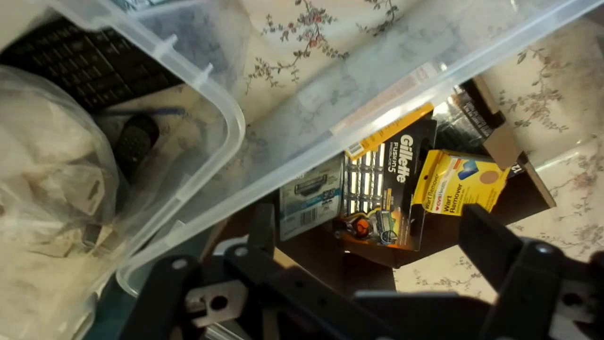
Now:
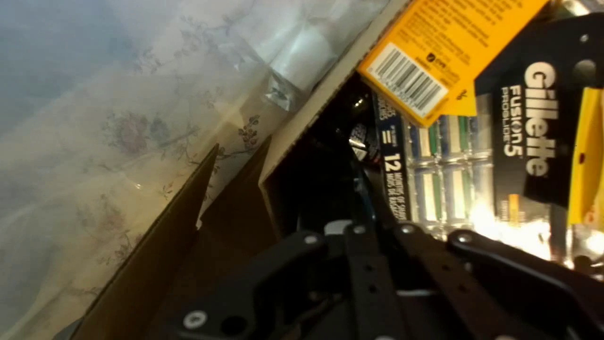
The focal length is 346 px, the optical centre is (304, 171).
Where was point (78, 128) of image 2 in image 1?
[189, 101]
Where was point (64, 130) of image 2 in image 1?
[181, 100]
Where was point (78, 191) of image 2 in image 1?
[182, 132]
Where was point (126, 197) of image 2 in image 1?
[207, 140]
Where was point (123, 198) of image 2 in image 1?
[206, 140]
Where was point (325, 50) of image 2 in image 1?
[328, 97]
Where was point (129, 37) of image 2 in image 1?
[226, 62]
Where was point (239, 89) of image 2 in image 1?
[280, 99]
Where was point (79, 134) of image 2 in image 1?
[188, 104]
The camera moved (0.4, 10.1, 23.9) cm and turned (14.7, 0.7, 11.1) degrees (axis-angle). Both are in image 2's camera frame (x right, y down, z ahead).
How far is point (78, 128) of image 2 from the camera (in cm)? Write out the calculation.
In image 1: (189, 101)
Lens distortion: small
With the camera's turn undone = (189, 101) rotated by (-14.7, -0.7, -11.1) degrees = (183, 214)
Shift in x = 183 - 78 = 105 px
Pixels from centre = 183 - 304 = -121 px
Depth = (focal length * move right - pixels from centre * move ahead) / shift = (346 * 0.4 - (-121) * 23.9) / 105 = (138.4 - (-2891.9)) / 105 = 3030.3 / 105 = 28.9 cm
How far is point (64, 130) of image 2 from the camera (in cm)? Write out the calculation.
In image 1: (181, 100)
Lens distortion: small
With the camera's turn undone = (181, 100) rotated by (-14.7, -0.7, -11.1) degrees = (175, 214)
Shift in x = 175 - 64 = 111 px
Pixels from centre = 175 - 304 = -129 px
Depth = (focal length * move right - pixels from centre * move ahead) / shift = (346 * 0.4 - (-129) * 23.9) / 111 = (138.4 - (-3083.1)) / 111 = 3221.5 / 111 = 29.0 cm
